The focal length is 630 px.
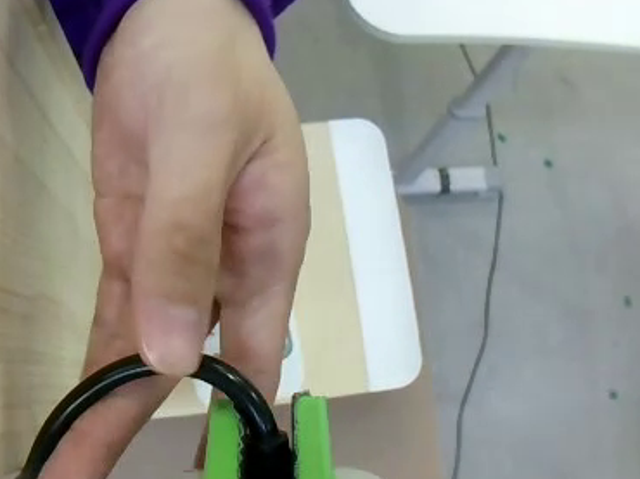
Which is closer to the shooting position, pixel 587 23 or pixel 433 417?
pixel 433 417

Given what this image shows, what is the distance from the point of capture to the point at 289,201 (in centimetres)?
18.5

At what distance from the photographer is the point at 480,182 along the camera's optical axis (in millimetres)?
1476

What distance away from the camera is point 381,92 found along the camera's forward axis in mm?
1523

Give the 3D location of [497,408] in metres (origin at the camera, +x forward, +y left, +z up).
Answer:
(1.405, -0.424, -0.393)

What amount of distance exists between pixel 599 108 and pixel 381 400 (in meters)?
1.451

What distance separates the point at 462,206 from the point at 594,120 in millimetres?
500

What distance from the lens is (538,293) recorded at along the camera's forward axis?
1.478 metres

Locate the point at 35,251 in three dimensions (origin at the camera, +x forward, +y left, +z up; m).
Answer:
(0.227, 0.110, -0.004)

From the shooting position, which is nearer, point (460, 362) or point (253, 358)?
point (253, 358)

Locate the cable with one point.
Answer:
(94, 388)

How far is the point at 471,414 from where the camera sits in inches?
54.91

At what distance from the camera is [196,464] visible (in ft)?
1.459

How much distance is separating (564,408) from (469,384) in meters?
0.266

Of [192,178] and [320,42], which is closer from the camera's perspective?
[192,178]

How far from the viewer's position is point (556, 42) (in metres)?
0.598

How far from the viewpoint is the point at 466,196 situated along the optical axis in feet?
4.938

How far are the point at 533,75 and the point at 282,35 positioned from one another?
0.682m
